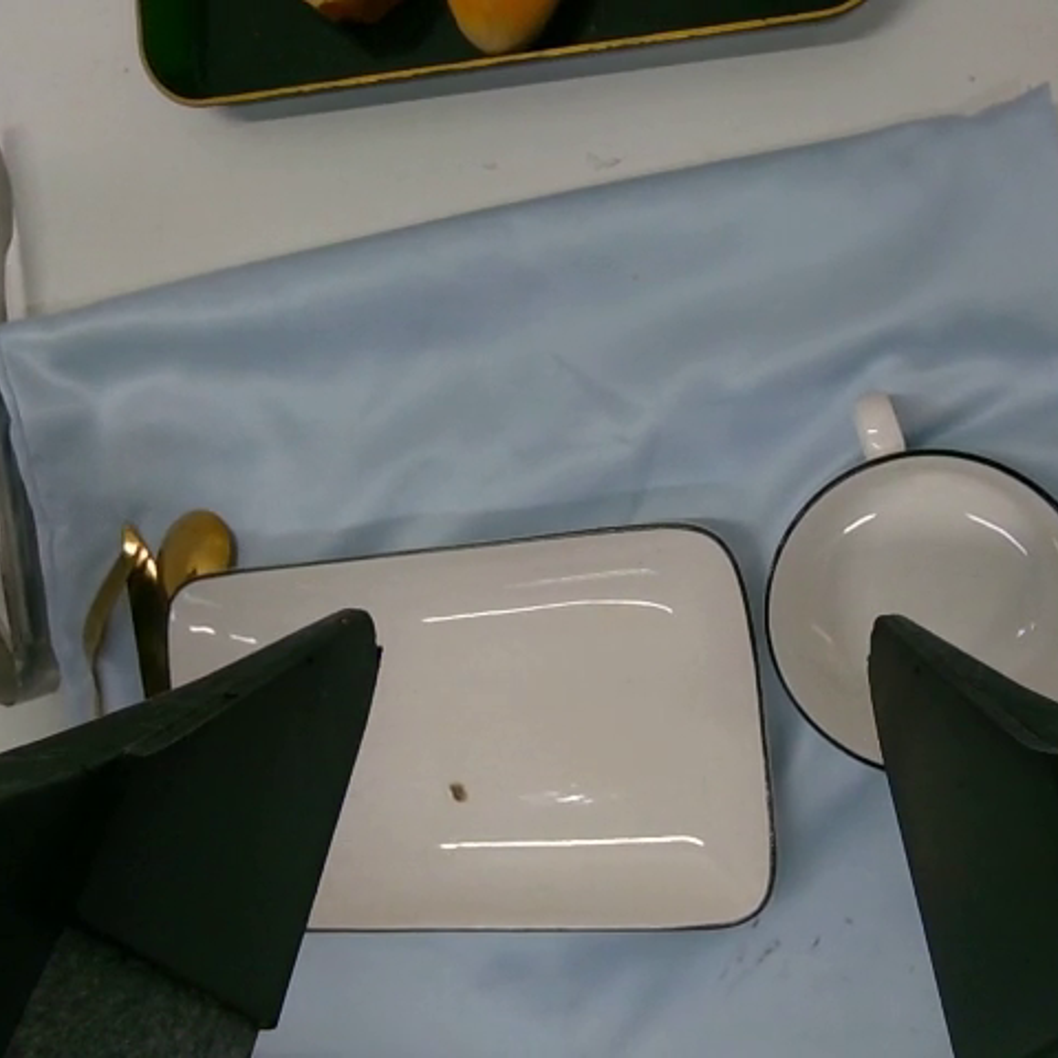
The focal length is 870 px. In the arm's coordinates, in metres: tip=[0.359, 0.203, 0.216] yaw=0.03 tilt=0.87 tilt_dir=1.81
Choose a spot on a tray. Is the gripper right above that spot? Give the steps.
Tray: pixel (214, 54)
Going straight down, the gripper lands at: (758, 562)
Error right in the picture ~ -0.238 m
Error up in the picture ~ 0.218 m
Picture right, in the arm's axes = (cos(yaw), sin(yaw)) = (cos(0.03), sin(0.03)) = (1.000, 0.030)
Picture up, in the arm's axes = (-sin(yaw), cos(yaw)) = (-0.030, 1.000)
Move = error right * picture right + error up * picture up = -0.238 * (1.000, 0.030) + 0.218 * (-0.030, 1.000) = (-0.245, 0.211) m
New position = tip + move = (0.359, 0.203) + (-0.245, 0.211) = (0.114, 0.414) m
Distance to move = sqrt((-0.245)**2 + 0.211**2) = 0.323 m
Lined up (within 0.02 m)? 0.323 >= 0.02, so no
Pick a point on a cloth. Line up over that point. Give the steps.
Cloth: pixel (640, 351)
Going straight down, the gripper lands at: (758, 562)
Error right in the picture ~ -0.047 m
Error up in the picture ~ 0.081 m
Picture right, in the arm's axes = (cos(yaw), sin(yaw)) = (cos(0.03), sin(0.03)) = (1.000, 0.030)
Picture up, in the arm's axes = (-sin(yaw), cos(yaw)) = (-0.030, 1.000)
Move = error right * picture right + error up * picture up = -0.047 * (1.000, 0.030) + 0.081 * (-0.030, 1.000) = (-0.049, 0.080) m
New position = tip + move = (0.359, 0.203) + (-0.049, 0.080) = (0.310, 0.283) m
Distance to move = sqrt((-0.049)**2 + 0.080**2) = 0.094 m
Lined up before moving (within 0.02 m)? 0.094 >= 0.02, so no
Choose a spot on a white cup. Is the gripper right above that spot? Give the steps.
White cup: pixel (948, 541)
Going straight down, the gripper lands at: (758, 562)
Error right in the picture ~ 0.068 m
Error up in the picture ~ 0.009 m
Picture right, in the arm's axes = (cos(yaw), sin(yaw)) = (cos(0.03), sin(0.03)) = (1.000, 0.030)
Picture up, in the arm's axes = (-sin(yaw), cos(yaw)) = (-0.030, 1.000)
Move = error right * picture right + error up * picture up = 0.068 * (1.000, 0.030) + 0.009 * (-0.030, 1.000) = (0.068, 0.011) m
New position = tip + move = (0.359, 0.203) + (0.068, 0.011) = (0.427, 0.214) m
Distance to move = sqrt(0.068**2 + 0.011**2) = 0.069 m
Lined up (within 0.02 m)? 0.069 >= 0.02, so no
